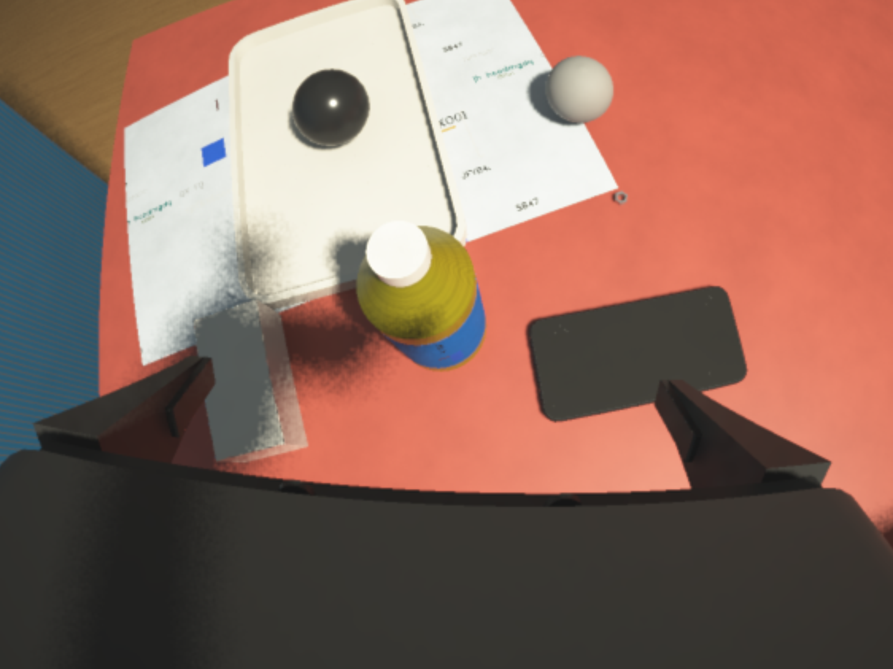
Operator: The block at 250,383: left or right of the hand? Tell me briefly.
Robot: Looks like left.
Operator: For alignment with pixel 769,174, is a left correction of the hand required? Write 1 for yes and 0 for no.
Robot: 0
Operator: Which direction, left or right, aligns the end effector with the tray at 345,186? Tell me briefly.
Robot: I'd say left.
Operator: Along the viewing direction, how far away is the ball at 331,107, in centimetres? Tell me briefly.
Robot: Roughly 41.9 centimeters.
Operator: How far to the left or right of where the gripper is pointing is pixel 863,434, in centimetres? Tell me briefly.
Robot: Looks like 33.0 centimeters to the right.
